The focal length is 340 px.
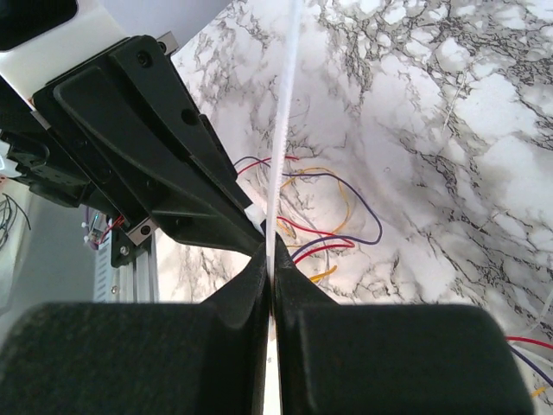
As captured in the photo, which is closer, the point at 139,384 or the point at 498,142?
the point at 139,384

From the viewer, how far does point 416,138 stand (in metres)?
0.28

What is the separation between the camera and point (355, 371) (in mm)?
30

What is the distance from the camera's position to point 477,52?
274 mm

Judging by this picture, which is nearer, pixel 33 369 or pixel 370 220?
pixel 33 369

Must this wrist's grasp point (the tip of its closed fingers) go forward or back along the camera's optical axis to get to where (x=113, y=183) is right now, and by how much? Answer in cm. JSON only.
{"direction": "forward", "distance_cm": 3.4}

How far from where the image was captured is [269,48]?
1.453 feet

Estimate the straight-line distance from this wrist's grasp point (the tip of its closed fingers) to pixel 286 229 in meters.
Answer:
0.17

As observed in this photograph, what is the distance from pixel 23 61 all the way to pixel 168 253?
0.27m

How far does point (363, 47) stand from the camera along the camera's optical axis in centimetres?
34.7

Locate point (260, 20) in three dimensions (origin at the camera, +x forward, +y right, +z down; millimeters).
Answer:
(482, -25, -270)

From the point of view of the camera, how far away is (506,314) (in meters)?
0.20

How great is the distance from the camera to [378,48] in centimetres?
33.6

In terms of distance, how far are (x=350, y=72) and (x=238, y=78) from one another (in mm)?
174

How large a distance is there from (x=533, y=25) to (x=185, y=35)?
1.759 ft

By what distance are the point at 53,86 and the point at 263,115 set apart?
0.27 meters

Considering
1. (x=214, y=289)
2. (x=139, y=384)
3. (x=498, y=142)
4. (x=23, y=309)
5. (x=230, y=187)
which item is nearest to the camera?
(x=139, y=384)

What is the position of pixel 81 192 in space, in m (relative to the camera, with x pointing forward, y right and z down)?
(0.422, -0.246, -0.021)

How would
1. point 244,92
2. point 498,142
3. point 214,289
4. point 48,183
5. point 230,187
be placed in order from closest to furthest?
point 230,187 < point 498,142 < point 214,289 < point 48,183 < point 244,92

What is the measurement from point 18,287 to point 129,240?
32.5 centimetres

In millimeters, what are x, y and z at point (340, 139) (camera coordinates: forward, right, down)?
(319, 58, -65)

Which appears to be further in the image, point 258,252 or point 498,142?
point 498,142

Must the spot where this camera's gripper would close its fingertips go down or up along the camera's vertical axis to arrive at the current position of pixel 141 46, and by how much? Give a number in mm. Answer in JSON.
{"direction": "up", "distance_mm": 93}

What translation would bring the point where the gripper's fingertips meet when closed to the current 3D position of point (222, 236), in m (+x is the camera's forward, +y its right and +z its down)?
(0.030, -0.024, -0.004)

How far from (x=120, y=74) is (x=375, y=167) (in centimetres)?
20.4

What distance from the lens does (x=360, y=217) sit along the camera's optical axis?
27.6cm

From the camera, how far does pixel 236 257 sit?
334 mm
